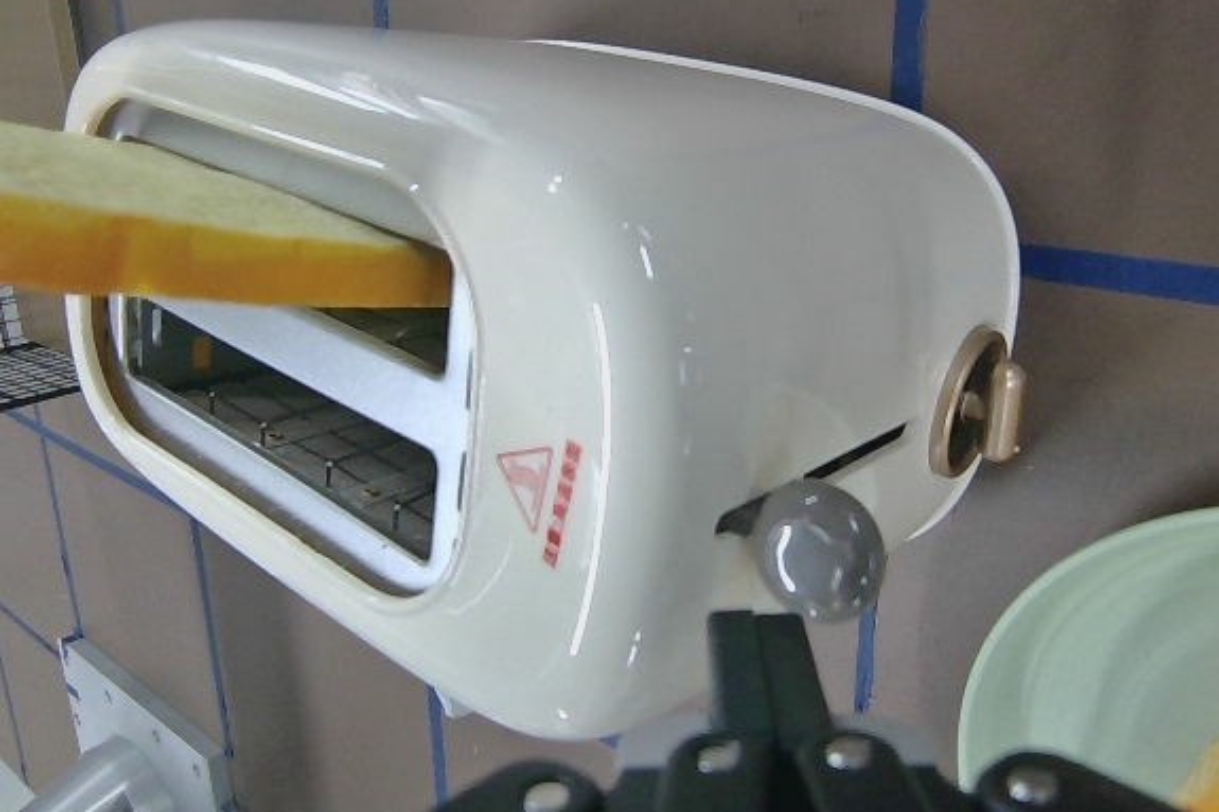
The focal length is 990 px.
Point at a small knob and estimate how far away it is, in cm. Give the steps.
Location: (817, 541)
Edges: (786, 484), (852, 615)
Apparent span = √((852 − 786)² + (615 − 484)²) = 147 px
True span ≈ 2.3 cm
Distance = focal length × true span / apparent span = 990 × 2.3 / 147 = 15.5 cm
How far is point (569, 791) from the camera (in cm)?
10.6
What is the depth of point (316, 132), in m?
0.200
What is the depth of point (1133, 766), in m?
0.293
